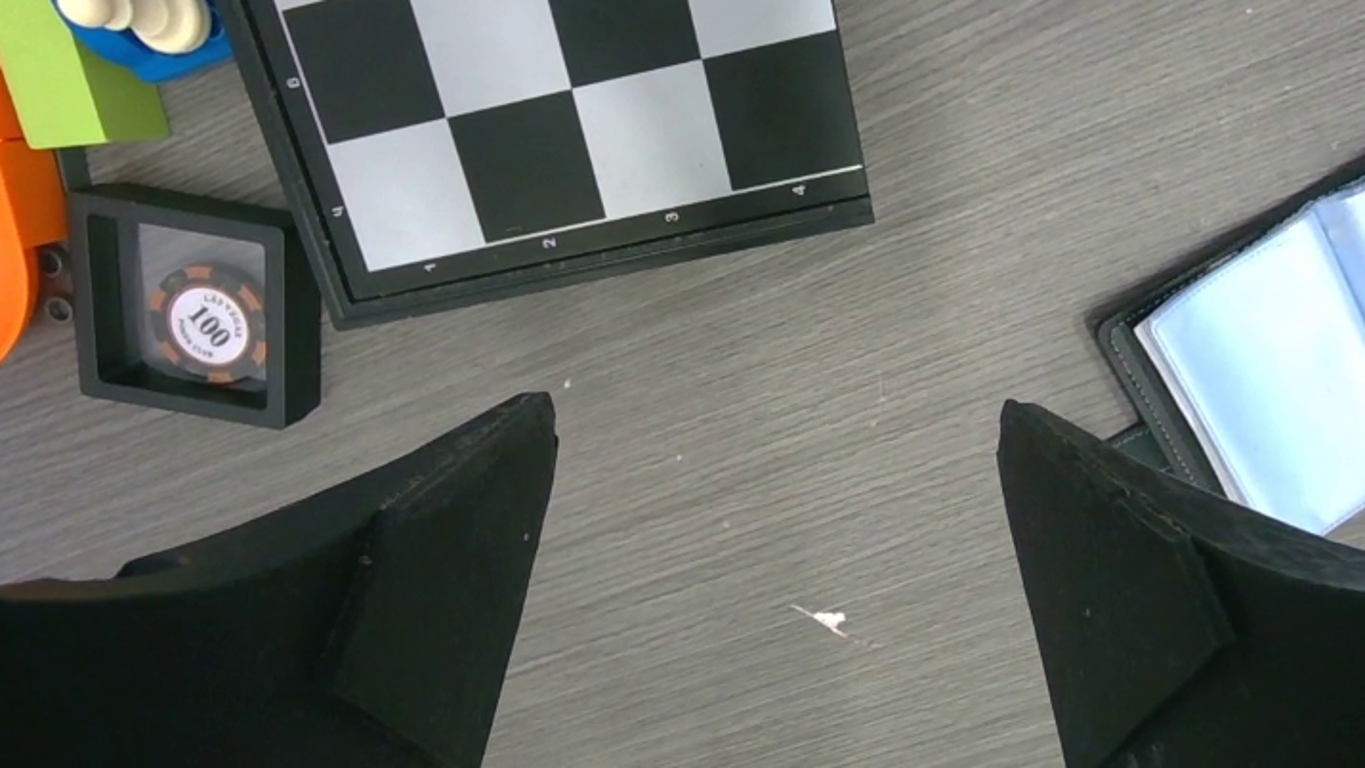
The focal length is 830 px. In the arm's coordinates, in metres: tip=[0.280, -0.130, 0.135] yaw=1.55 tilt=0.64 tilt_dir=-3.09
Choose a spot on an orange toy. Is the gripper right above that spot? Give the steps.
Orange toy: at (21, 190)
Spot straight below the gripper: (797, 281)
Error right in the picture ≈ -0.235 m
Error up in the picture ≈ 0.030 m
Picture right, in the arm's axes = (cos(yaw), sin(yaw)) = (cos(1.55), sin(1.55)) = (0.021, 1.000)
Picture up, in the arm's axes = (-sin(yaw), cos(yaw)) = (-1.000, 0.021)
Move = error right × picture right + error up × picture up = -0.235 × (0.021, 1.000) + 0.030 × (-1.000, 0.021) = (-0.035, -0.234) m
Target = tip + move = (0.280, -0.130) + (-0.035, -0.234) = (0.245, -0.364) m
Length of the move = √((-0.035)² + (-0.234)²) = 0.237 m
Lined up (within 0.02 m)? 0.237 ≥ 0.02, so no
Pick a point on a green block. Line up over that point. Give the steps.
Green block: at (83, 100)
Spot straight below the gripper: (797, 281)
Error right in the picture ≈ -0.208 m
Error up in the picture ≈ 0.057 m
Picture right, in the arm's axes = (cos(yaw), sin(yaw)) = (cos(1.55), sin(1.55)) = (0.021, 1.000)
Picture up, in the arm's axes = (-sin(yaw), cos(yaw)) = (-1.000, 0.021)
Move = error right × picture right + error up × picture up = -0.208 × (0.021, 1.000) + 0.057 × (-1.000, 0.021) = (-0.061, -0.207) m
Target = tip + move = (0.280, -0.130) + (-0.061, -0.207) = (0.219, -0.337) m
Length of the move = √((-0.061)² + (-0.207)²) = 0.216 m
Lined up before the move (within 0.02 m)? 0.216 ≥ 0.02, so no
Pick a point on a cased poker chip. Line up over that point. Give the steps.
Cased poker chip: at (207, 300)
Spot straight below the gripper: (797, 281)
Error right in the picture ≈ -0.194 m
Error up in the picture ≈ -0.006 m
Picture right, in the arm's axes = (cos(yaw), sin(yaw)) = (cos(1.55), sin(1.55)) = (0.021, 1.000)
Picture up, in the arm's axes = (-sin(yaw), cos(yaw)) = (-1.000, 0.021)
Move = error right × picture right + error up × picture up = -0.194 × (0.021, 1.000) + (-0.006) × (-1.000, 0.021) = (0.002, -0.194) m
Target = tip + move = (0.280, -0.130) + (0.002, -0.194) = (0.282, -0.324) m
Length of the move = √(0.002² + (-0.194)²) = 0.194 m
Lined up before the move (within 0.02 m)? 0.194 ≥ 0.02, so no
